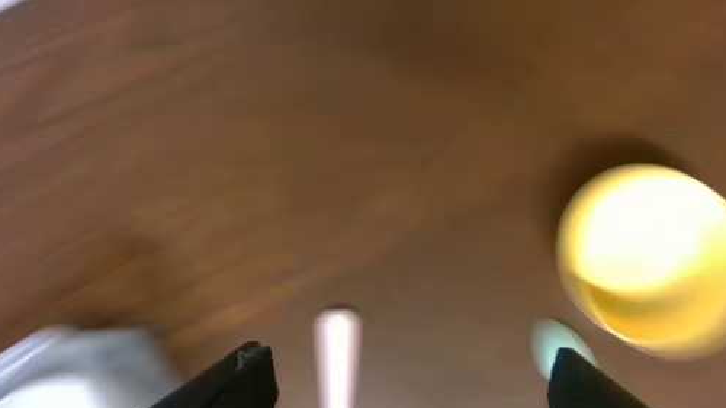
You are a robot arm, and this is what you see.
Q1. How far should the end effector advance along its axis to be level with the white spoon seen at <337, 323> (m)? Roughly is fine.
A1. 0.22 meters in the pointing direction.

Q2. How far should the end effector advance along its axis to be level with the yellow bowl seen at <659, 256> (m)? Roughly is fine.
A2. 0.24 meters in the pointing direction.

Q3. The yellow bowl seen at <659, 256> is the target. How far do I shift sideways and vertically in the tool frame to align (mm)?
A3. In gripper coordinates, pointing the fingers straight at the yellow bowl seen at <659, 256> calls for a shift of 190 millimeters to the right and 106 millimeters down.

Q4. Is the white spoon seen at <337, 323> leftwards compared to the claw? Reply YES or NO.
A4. YES.

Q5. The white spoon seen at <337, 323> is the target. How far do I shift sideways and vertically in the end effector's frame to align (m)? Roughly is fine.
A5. The gripper should go 0.05 meters to the left and 0.16 meters down.

